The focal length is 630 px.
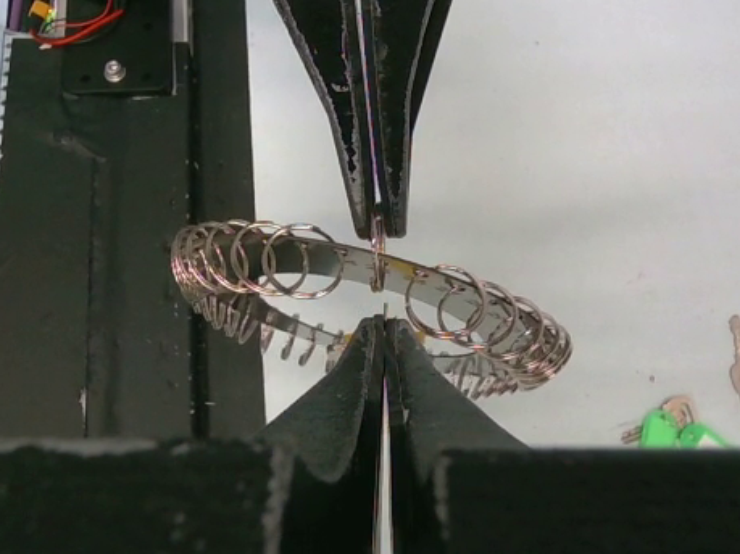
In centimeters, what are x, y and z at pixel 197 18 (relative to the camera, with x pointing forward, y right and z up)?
(45.6, -12.5, 18.8)

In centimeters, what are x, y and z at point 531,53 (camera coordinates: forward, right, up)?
(46.3, 12.1, 16.7)

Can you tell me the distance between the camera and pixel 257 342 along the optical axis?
0.398 m

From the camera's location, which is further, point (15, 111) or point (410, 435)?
point (15, 111)

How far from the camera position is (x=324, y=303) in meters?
0.403

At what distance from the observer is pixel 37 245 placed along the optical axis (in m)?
0.396

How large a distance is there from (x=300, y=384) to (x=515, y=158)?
213mm

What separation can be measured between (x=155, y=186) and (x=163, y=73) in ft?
0.266

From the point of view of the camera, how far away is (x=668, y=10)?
483 millimetres

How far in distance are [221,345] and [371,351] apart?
0.294 meters

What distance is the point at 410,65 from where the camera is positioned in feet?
0.438

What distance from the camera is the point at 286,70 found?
443mm

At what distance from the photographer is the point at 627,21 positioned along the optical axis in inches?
18.79

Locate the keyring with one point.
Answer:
(495, 327)

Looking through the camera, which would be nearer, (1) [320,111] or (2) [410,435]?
(2) [410,435]

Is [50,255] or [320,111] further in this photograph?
[320,111]

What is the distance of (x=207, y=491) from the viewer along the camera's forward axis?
33 millimetres

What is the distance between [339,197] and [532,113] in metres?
0.156
